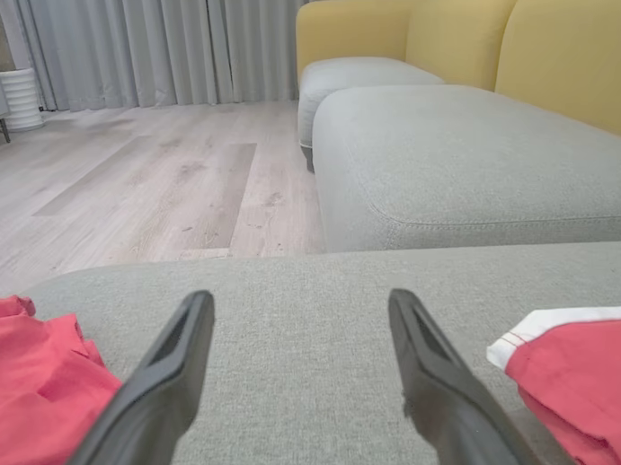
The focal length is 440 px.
Operator: How far apart, point to point, are pixel (328, 187) and pixel (23, 378) (centimetres)? Digits only.
Robot: 76.3
Operator: Camera distance of pixel (41, 335) (centimetres)? Digits only.
Robot: 27.1
Operator: What's the depth to pixel (23, 378) (centimetres)? Digits only.
Robot: 23.9
Operator: I want to know how far pixel (311, 397) is from the camera. (in centimetres) Digits only.
Robot: 22.7
Operator: What depth would a depth sensor at the camera report for pixel (33, 8) (centimetres)? Digits only.
Robot: 324.8
Operator: So how far is pixel (41, 335) from pixel (33, 8) (centimetres)? Digits only.
Robot: 390.7
Operator: Tell me the distance from the viewpoint to pixel (164, 81). (in centimetres) Digits only.
Robot: 350.8
Operator: What's the 3D distance pixel (311, 397) to pixel (119, 96) (centimetres)? Digits only.
Robot: 381.7
